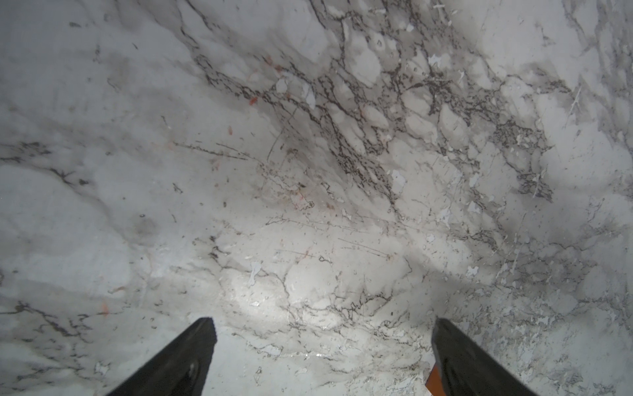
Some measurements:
The spot at (517, 74) is at a depth of 200 millimetres.
Along the camera's viewing axis, the spot at (88, 113) is 110 millimetres out.
The camera is separated from the spot at (390, 345) by 198 millimetres.
The estimated depth of the spot at (547, 279) from the camera is 264 millimetres.
